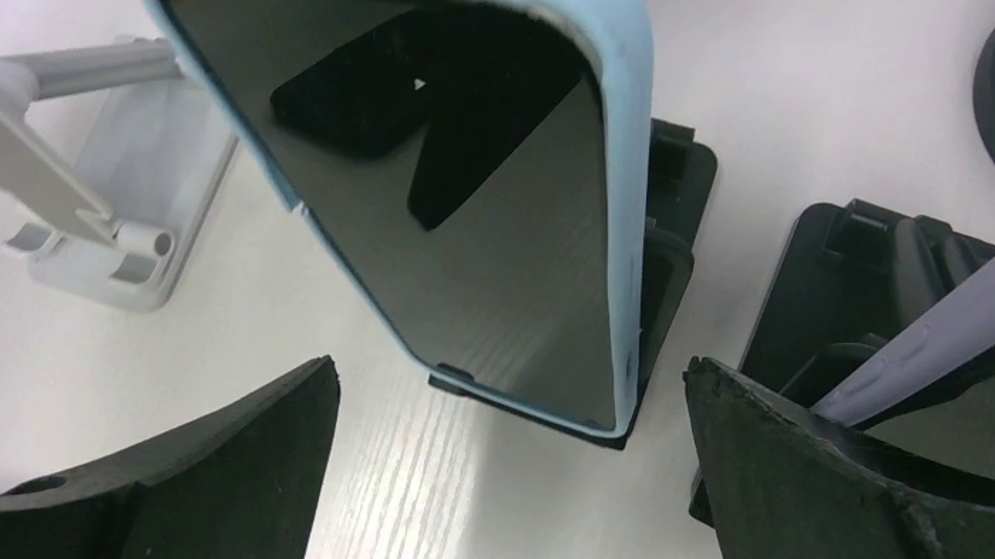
> Along the approach direction, how far must the gripper still advance to reach the small black stand located at column 682, row 171? Round it.
about 4 inches
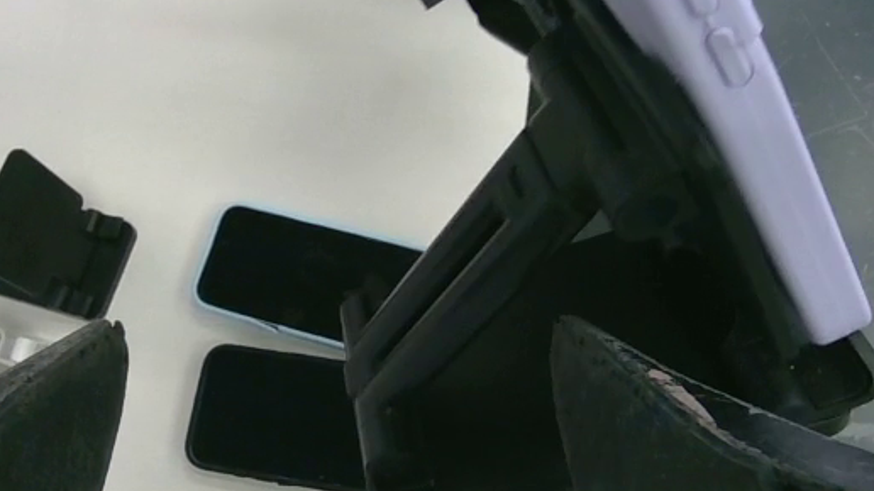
> Along the approach direction, how far must the gripper still advance to reach the phone located at column 271, row 424? Round it.
about 4 inches
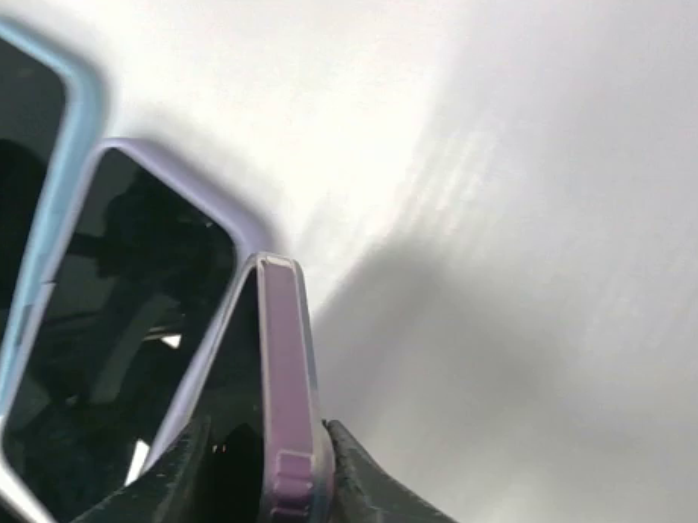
> Along the approach direction, how far must the gripper still advance to reach the phone located at column 11, row 132? Round it.
about 5 inches
